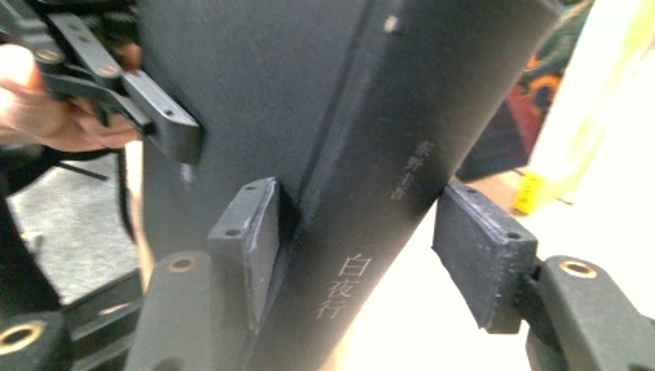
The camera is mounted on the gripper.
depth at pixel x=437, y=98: 3 inches
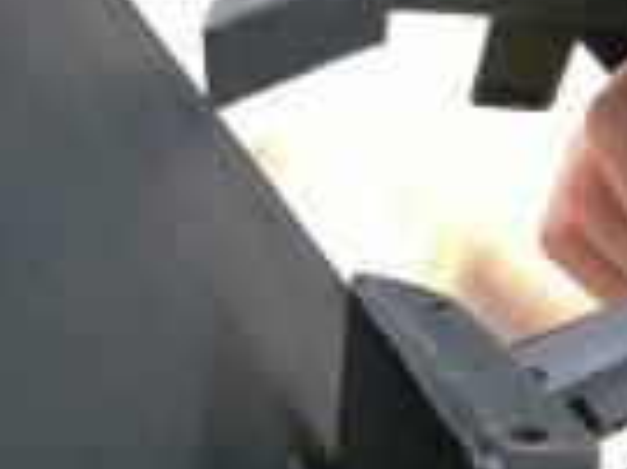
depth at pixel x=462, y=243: 12 inches
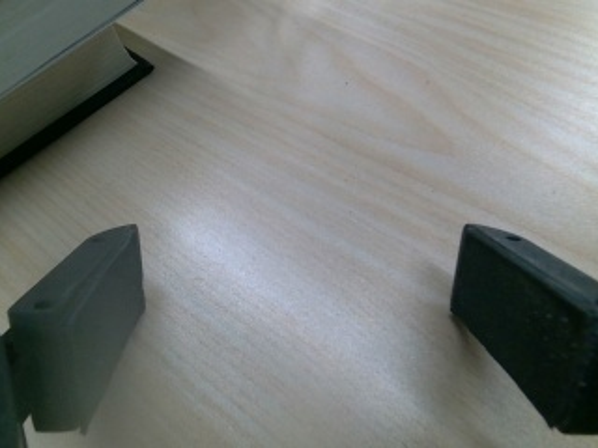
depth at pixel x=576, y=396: 3 inches
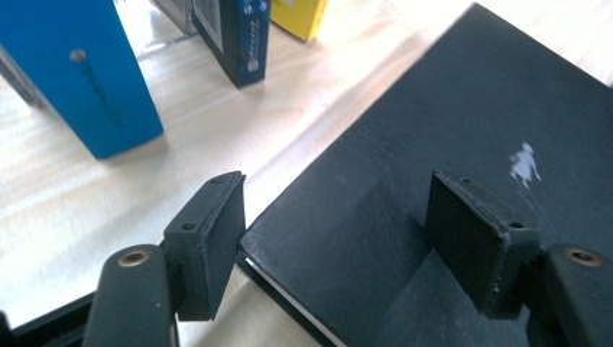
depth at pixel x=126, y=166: 5 inches
